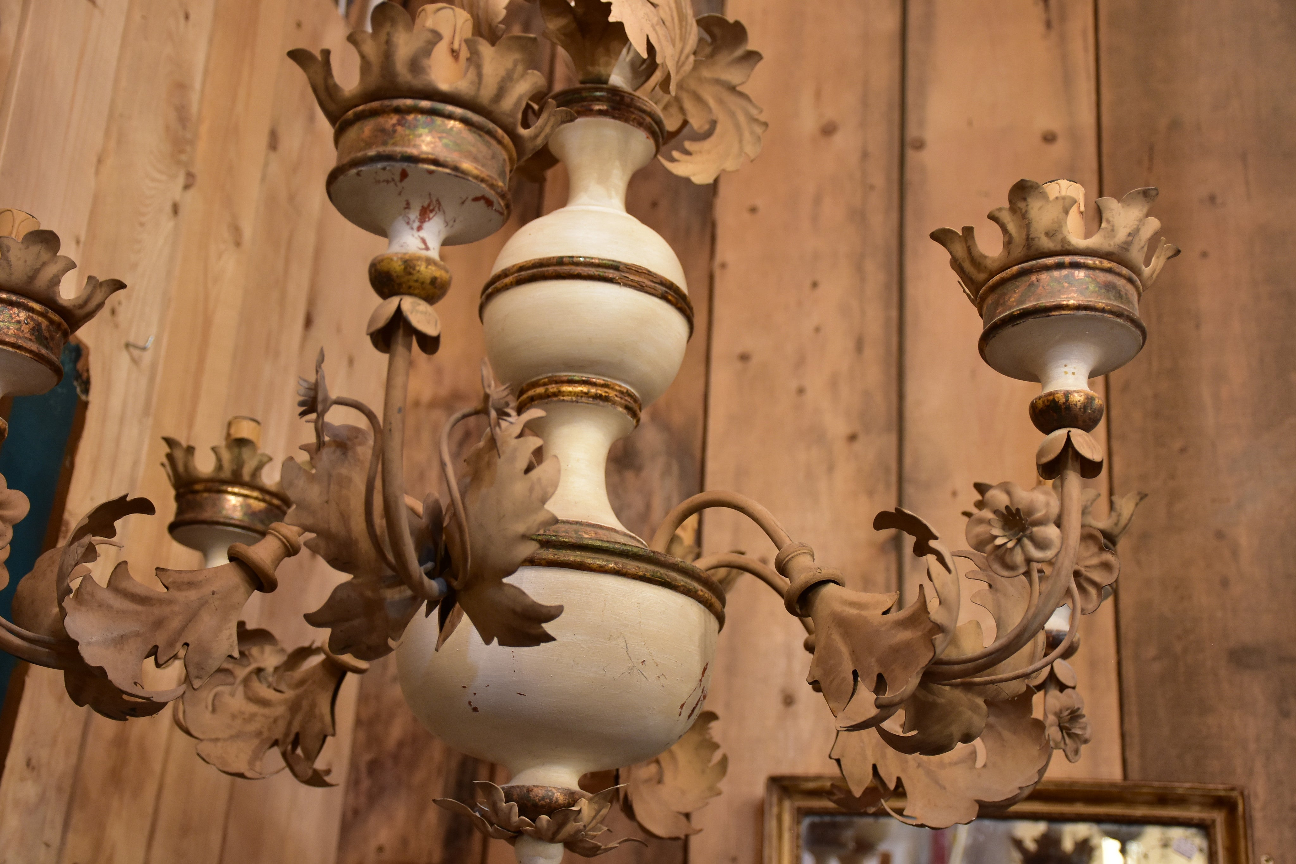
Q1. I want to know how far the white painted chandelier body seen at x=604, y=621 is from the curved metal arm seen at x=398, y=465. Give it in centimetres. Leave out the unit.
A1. 18

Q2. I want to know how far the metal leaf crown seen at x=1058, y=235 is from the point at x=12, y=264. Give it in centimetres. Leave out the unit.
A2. 58

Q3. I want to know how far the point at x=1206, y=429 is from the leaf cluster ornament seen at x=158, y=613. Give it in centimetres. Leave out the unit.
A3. 91

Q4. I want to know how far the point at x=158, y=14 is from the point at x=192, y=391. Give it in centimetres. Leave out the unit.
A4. 29

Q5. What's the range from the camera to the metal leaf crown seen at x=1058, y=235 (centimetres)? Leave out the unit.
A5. 115

